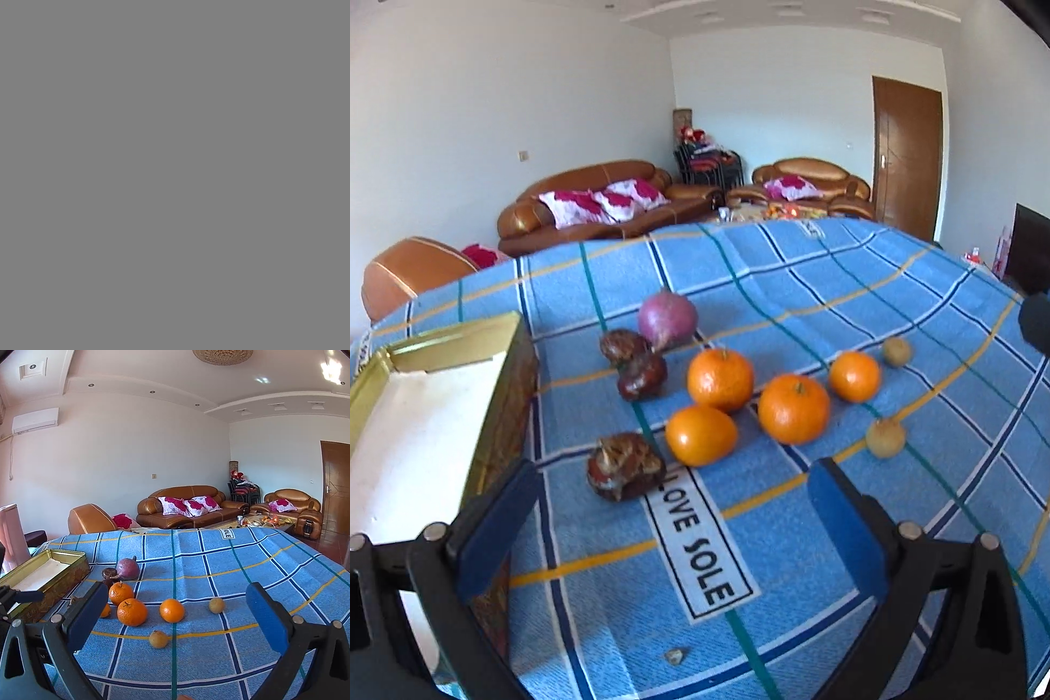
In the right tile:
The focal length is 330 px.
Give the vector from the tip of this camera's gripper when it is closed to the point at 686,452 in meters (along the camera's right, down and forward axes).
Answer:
(0.004, 0.016, 0.051)

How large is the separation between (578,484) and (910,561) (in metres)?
0.180

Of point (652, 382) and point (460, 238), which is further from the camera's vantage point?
point (460, 238)

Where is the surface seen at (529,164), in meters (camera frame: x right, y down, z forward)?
(-1.402, -1.621, 2.204)

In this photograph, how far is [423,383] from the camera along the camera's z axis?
0.249 metres

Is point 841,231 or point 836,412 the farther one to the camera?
point 841,231

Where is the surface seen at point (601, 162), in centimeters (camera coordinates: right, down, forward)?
(-97.0, -195.6, 289.1)

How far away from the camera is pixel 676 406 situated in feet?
0.772

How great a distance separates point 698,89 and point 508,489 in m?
4.804

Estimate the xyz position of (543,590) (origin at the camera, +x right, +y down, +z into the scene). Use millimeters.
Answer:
(-77, 122, 120)

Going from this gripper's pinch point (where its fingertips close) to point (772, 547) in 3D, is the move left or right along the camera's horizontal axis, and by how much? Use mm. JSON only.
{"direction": "right", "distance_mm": 51}

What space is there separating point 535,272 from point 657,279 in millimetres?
137

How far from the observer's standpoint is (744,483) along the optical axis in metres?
0.179

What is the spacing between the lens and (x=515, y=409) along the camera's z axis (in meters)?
0.202

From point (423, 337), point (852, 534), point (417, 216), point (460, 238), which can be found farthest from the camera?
point (460, 238)

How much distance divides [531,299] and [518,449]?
0.185 meters

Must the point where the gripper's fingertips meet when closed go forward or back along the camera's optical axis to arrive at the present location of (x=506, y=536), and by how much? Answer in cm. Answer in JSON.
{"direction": "back", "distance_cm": 5.9}

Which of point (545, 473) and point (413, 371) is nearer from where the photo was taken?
point (545, 473)

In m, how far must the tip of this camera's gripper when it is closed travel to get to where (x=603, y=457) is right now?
0.058

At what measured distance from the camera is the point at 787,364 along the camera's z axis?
0.269 metres

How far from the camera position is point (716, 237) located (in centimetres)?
39.0

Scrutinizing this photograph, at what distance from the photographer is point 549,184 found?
2.275 metres

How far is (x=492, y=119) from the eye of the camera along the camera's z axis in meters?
1.730

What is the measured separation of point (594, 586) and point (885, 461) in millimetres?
188

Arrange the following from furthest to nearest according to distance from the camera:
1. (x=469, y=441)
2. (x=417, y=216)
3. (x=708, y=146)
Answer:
1. (x=708, y=146)
2. (x=417, y=216)
3. (x=469, y=441)

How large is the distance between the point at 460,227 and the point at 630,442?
8.585 feet

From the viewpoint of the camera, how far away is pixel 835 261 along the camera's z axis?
40.7cm
